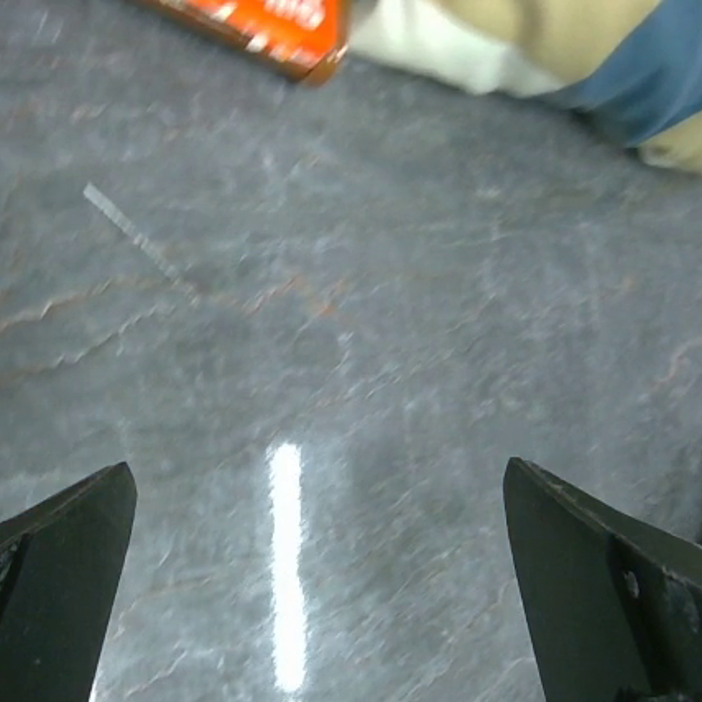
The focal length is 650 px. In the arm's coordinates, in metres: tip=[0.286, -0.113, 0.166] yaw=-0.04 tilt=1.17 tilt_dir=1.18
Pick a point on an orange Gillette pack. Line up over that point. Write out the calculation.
Orange Gillette pack: at (295, 33)
Going straight down, the gripper lands at: (93, 489)
Error right in the image ~ 0.062 m
Error up in the image ~ 0.210 m
Image right, in the arm's axes = (cos(yaw), sin(yaw)) = (cos(-0.04), sin(-0.04)) = (0.999, -0.040)
Image up, in the arm's axes = (-sin(yaw), cos(yaw)) = (0.040, 0.999)
Move = error right * image right + error up * image up = 0.062 * (0.999, -0.040) + 0.210 * (0.040, 0.999) = (0.070, 0.207) m
Goal = tip + move = (0.286, -0.113) + (0.070, 0.207) = (0.356, 0.094) m
Length of the move = sqrt(0.070**2 + 0.207**2) = 0.219 m
Already lined up (within 0.02 m)? 0.219 >= 0.02, so no
